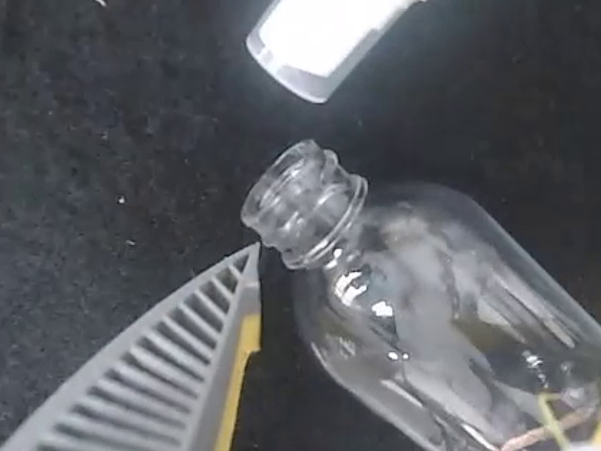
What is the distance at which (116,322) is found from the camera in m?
0.155

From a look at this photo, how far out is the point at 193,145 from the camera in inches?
5.43

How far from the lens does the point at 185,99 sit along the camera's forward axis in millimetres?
134

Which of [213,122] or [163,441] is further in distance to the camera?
[213,122]

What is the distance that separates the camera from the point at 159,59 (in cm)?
13.1

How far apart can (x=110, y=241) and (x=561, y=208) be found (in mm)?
100

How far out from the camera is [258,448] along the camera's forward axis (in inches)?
6.67

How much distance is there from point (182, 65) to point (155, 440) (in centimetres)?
7.3

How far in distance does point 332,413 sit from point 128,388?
77mm

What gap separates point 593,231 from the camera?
0.144m

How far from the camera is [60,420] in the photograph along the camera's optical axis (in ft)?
0.299

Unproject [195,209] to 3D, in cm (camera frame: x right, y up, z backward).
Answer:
(-2.3, 0.4, -14.4)

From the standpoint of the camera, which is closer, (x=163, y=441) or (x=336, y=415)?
(x=163, y=441)

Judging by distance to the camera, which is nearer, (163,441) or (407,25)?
(163,441)

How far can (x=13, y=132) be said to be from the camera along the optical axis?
0.452 feet

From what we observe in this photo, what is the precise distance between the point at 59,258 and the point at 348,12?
0.277ft

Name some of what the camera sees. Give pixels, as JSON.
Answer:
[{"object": "uncapped bottle", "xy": [455, 319]}]

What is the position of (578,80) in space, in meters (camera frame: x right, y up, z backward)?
(0.058, 0.030, -0.131)
